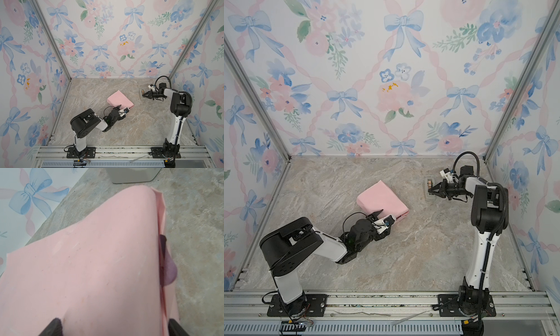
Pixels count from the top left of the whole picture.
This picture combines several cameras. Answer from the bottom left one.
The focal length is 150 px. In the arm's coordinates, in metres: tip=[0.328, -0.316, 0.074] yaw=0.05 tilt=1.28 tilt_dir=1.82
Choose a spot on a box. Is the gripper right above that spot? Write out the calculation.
Box: at (161, 242)
Going straight down, the gripper lands at: (114, 327)
Gap right in the image ≈ 0.042 m
Gap up in the image ≈ 0.040 m
Image right, in the arm's axes = (cos(yaw), sin(yaw)) = (cos(0.05), sin(0.05)) = (0.999, 0.050)
Image up, in the arm's axes = (-sin(yaw), cos(yaw)) = (-0.050, 0.999)
Move = gap right × image right + gap up × image up = 0.042 × (0.999, 0.050) + 0.040 × (-0.050, 0.999) = (0.040, 0.042) m
New position = tip + move = (0.328, -0.316) + (0.040, 0.042) = (0.368, -0.274) m
Distance to move = √(0.040² + 0.042²) = 0.058 m
Lined up (within 0.02 m)? 0.058 ≥ 0.02, so no
